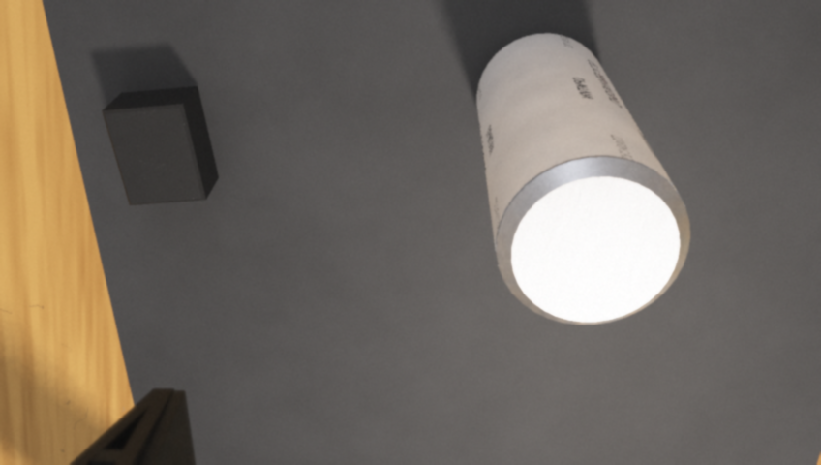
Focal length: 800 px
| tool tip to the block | 244 millimeters. |
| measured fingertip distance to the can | 100 millimeters. |
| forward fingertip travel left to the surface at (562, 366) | 236 millimeters. |
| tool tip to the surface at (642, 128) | 246 millimeters. |
